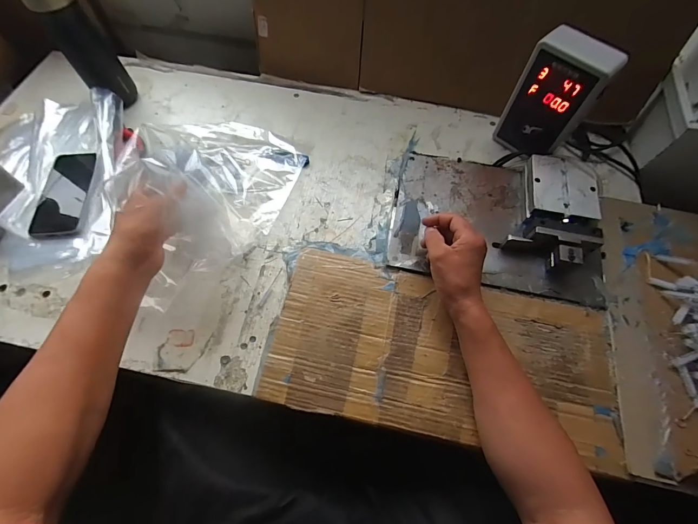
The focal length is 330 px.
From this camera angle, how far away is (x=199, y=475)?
41.6cm

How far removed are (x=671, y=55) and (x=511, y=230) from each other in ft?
1.197

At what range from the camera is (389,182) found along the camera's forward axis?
0.580 metres

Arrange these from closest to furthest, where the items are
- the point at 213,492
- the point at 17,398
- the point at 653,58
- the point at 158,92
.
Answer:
the point at 17,398 < the point at 213,492 < the point at 653,58 < the point at 158,92

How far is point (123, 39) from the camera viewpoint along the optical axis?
793mm

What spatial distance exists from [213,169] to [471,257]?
446 mm

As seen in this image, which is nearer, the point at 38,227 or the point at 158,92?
the point at 38,227

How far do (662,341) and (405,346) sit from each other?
35.5 cm

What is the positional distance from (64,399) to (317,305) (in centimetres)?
28.4

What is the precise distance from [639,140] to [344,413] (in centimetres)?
69.2

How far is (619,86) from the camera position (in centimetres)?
56.7

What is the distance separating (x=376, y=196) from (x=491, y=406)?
35.5 centimetres

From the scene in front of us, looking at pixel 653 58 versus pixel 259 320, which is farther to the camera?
pixel 653 58

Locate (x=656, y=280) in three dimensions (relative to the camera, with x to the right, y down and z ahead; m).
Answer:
(0.471, 0.029, 0.508)

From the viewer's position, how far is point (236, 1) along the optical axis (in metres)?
0.716

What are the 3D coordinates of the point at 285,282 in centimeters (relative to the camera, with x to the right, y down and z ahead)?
(-9.5, 3.0, 49.3)

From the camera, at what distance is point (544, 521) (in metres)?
0.334

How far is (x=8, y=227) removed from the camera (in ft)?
1.719

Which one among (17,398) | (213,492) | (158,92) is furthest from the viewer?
(158,92)

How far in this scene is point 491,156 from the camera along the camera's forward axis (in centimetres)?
59.7

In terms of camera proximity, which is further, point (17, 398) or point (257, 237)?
point (257, 237)

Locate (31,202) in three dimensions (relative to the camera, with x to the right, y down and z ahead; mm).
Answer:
(-528, -100, 551)

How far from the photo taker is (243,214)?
542 millimetres
